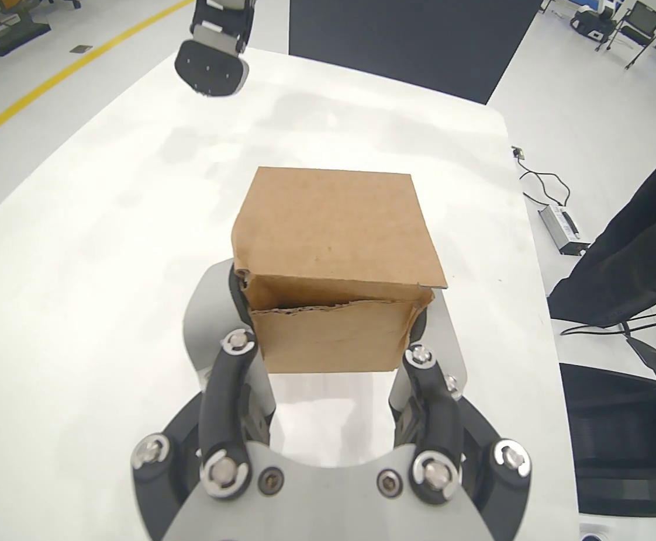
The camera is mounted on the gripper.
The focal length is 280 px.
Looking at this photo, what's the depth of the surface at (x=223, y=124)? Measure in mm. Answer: 388 mm
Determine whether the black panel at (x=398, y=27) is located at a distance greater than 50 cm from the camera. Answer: Yes
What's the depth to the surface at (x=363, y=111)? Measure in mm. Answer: 448 mm
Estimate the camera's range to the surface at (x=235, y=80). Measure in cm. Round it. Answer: 24 cm
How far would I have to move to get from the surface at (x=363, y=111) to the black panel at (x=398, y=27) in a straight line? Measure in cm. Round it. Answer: 68 cm
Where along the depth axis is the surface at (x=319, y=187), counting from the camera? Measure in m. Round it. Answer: 0.14 m
